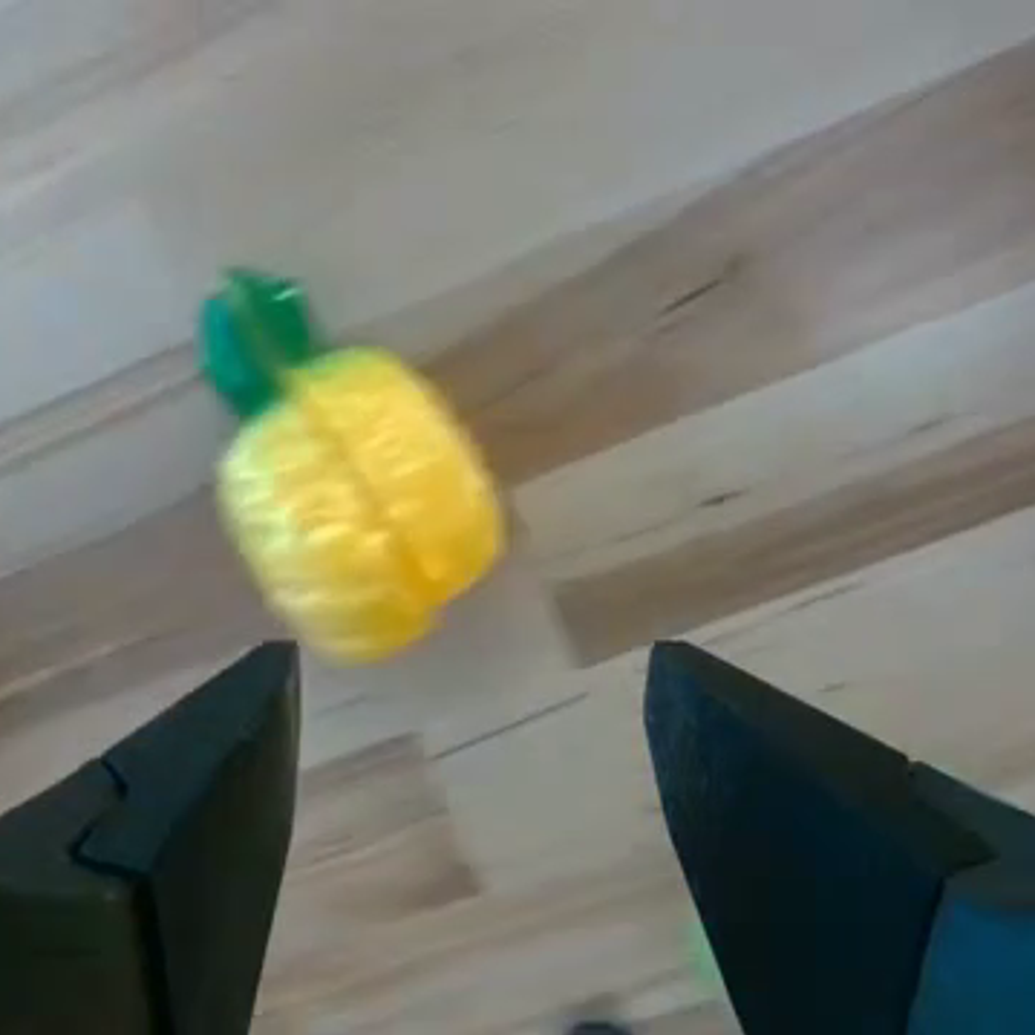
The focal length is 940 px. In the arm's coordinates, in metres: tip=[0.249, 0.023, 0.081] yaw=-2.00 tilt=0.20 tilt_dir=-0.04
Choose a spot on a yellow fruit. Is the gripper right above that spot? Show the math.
Yellow fruit: pixel (356, 497)
Spot straight below the gripper: (492, 574)
Offset right in the image ~ -0.025 m
Offset up in the image ~ 0.015 m
Image right, in the arm's axes = (cos(yaw), sin(yaw)) = (cos(-2.00), sin(-2.00)) = (-0.416, -0.909)
Image up, in the arm's axes = (-sin(yaw), cos(yaw)) = (0.909, -0.416)
Move = offset right * image right + offset up * image up = -0.025 * (-0.416, -0.909) + 0.015 * (0.909, -0.416) = (0.024, 0.016) m
Goal = tip + move = (0.249, 0.023) + (0.024, 0.016) = (0.273, 0.039) m
Length of the move = sqrt(0.024**2 + 0.016**2) = 0.029 m
Lined up (within 0.02 m)? 0.029 >= 0.02, so no
